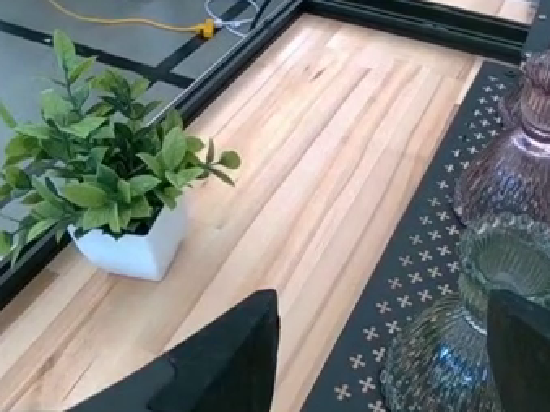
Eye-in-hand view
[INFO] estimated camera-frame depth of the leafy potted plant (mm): 326
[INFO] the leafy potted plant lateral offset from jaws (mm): 161 left
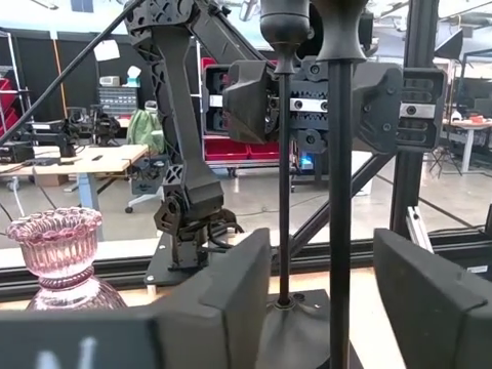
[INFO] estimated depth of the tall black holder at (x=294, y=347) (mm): 205
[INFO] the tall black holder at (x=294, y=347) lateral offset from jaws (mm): 10 left
